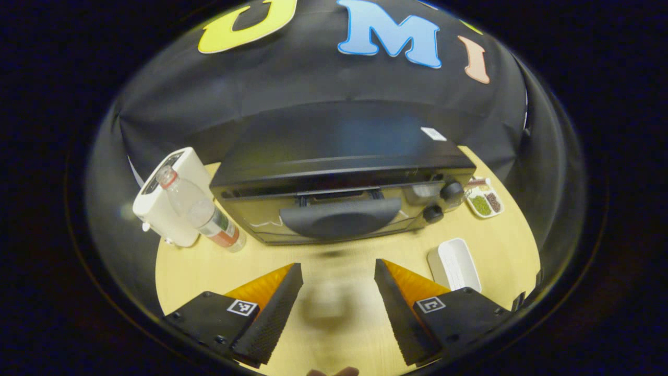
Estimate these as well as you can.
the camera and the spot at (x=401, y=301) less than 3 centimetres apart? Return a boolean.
false

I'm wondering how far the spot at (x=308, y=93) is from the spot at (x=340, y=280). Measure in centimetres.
That's roughly 42 centimetres.

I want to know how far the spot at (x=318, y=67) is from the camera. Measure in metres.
0.27 metres or so.

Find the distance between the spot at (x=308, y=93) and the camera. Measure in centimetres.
Its depth is about 32 centimetres.

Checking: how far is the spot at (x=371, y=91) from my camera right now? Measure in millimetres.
Roughly 325 millimetres.

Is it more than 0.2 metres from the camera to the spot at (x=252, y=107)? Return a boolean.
true

